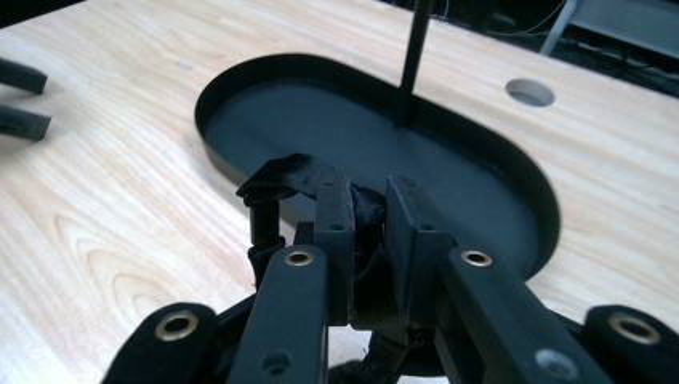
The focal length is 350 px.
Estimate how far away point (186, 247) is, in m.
0.235
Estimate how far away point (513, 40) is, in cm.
167.0
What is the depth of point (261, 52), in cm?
39.5
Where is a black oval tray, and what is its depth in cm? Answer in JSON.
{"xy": [511, 160], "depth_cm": 26.8}
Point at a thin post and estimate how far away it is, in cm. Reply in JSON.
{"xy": [412, 55], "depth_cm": 25.6}
